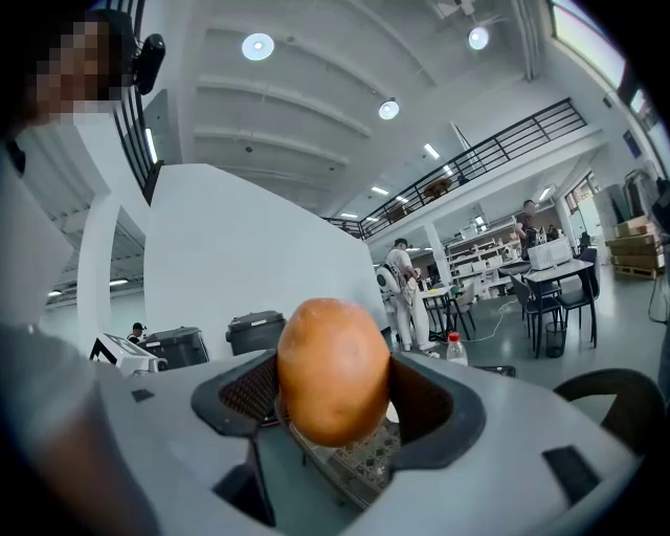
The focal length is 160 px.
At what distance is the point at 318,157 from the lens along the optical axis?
15.417 feet

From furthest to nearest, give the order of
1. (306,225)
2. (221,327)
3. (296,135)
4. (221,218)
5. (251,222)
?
(296,135) > (306,225) > (251,222) > (221,218) > (221,327)

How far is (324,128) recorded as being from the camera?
3797 mm

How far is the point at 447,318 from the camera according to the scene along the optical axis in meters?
1.907

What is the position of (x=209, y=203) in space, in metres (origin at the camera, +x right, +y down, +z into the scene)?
(-1.676, -0.919, 1.686)

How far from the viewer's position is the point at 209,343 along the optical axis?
4.503 ft

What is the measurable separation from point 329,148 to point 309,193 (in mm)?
2082

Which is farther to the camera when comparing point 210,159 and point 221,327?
point 210,159

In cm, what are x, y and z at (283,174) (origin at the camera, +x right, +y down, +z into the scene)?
(-185.9, -348.3, 493.7)

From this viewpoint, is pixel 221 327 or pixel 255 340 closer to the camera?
pixel 255 340

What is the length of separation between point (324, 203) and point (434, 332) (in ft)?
22.306

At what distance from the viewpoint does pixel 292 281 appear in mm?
2180

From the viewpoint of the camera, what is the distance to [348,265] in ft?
9.594

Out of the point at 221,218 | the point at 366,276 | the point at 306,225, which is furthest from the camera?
the point at 366,276

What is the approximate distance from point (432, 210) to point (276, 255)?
12.536ft

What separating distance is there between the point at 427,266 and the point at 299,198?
700.3cm

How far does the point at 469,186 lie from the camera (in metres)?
2.676

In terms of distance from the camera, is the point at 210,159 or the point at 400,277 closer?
the point at 400,277

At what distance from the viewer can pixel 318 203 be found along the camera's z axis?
282.25 inches

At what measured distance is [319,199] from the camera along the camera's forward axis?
6.844 metres

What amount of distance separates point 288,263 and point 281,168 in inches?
172.23

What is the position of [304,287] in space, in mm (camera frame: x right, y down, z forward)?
(-459, 219, 2270)

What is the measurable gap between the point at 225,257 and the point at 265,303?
2.481ft
